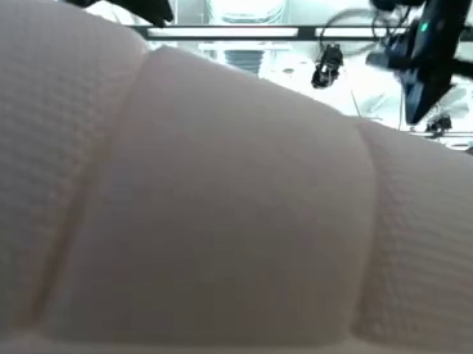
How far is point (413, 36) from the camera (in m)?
0.591
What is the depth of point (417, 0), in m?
0.579
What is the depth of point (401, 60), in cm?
53.9
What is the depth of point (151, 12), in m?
0.492
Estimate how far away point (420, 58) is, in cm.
57.2
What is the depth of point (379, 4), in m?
0.612
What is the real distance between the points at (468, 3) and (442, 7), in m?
0.034
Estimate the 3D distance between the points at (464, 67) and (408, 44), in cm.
9.1
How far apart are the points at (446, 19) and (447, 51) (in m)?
0.041
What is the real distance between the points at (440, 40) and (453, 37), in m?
0.017
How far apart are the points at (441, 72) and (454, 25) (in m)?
0.068
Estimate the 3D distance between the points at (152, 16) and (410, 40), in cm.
35.8
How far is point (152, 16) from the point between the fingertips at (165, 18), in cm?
1.6
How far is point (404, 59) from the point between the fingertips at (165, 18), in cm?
30.7
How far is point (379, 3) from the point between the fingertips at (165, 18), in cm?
32.1
